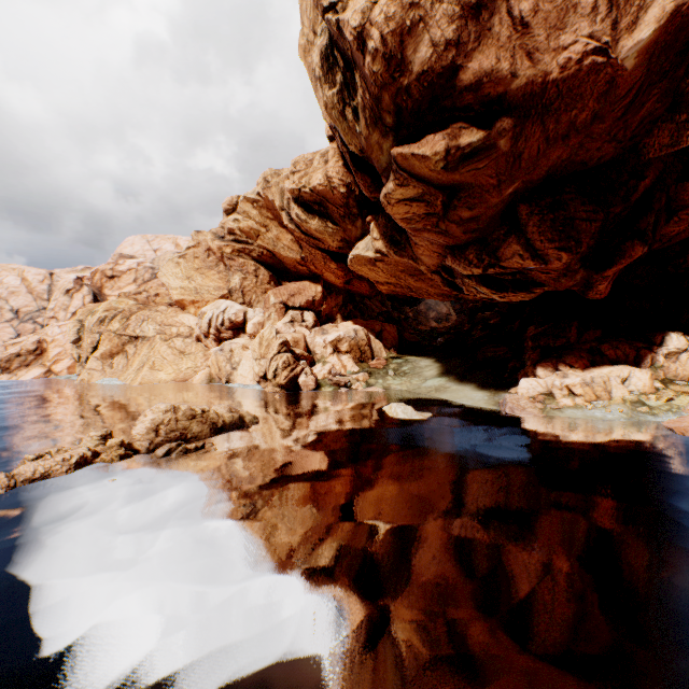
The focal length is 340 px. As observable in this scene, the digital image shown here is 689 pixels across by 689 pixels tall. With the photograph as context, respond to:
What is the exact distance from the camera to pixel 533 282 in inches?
1267

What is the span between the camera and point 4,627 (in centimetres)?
848

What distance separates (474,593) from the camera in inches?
365

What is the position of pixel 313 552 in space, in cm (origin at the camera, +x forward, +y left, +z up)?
(1112, 99, -673)

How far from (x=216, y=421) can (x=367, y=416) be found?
40.1 ft

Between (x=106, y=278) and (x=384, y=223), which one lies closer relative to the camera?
(x=384, y=223)

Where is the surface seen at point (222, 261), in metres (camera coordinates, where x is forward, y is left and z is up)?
(64.56, 22.90, 15.64)

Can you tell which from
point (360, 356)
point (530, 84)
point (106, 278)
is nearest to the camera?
point (530, 84)

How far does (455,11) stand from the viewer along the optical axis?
18703 mm

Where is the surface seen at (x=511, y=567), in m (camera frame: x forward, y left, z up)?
(10.24, -4.98, -6.64)

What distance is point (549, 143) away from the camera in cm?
2133

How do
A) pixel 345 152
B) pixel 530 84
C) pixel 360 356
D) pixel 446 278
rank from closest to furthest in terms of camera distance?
1. pixel 530 84
2. pixel 345 152
3. pixel 446 278
4. pixel 360 356

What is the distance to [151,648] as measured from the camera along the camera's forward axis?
7.82 m

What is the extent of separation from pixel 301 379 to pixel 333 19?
32887 mm

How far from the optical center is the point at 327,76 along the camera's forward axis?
24953mm

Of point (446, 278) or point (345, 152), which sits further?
point (446, 278)

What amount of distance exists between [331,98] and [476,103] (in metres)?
10.7

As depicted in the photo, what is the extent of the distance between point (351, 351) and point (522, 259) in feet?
89.9

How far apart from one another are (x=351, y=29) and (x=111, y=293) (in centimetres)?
7943

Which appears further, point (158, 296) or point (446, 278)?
point (158, 296)

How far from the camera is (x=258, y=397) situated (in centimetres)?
3966

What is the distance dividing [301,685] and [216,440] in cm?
1832

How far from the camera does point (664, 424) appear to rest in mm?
24812
